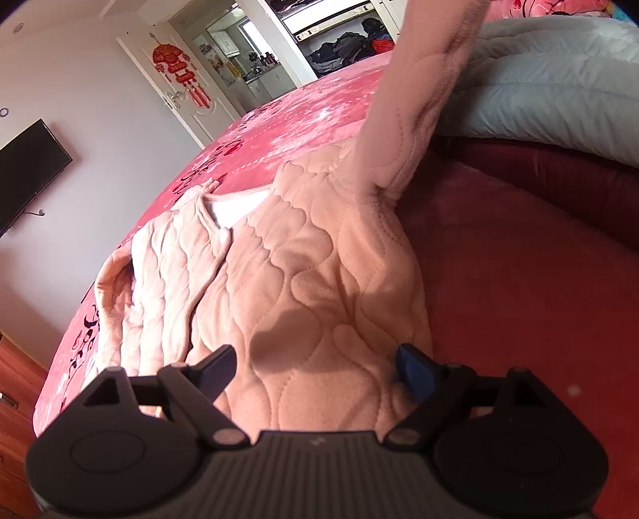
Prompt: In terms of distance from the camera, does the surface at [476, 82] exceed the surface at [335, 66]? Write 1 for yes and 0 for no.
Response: 0

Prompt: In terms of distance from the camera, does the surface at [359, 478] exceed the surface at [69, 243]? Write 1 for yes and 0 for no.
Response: 0

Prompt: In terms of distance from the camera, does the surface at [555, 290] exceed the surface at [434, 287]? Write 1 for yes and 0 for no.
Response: 0

